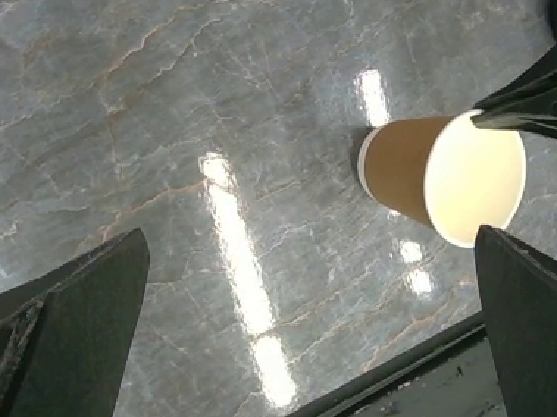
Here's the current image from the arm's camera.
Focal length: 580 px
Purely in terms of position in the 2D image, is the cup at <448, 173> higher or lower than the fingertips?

higher

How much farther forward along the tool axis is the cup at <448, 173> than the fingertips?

177 mm

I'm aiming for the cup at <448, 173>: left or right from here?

right

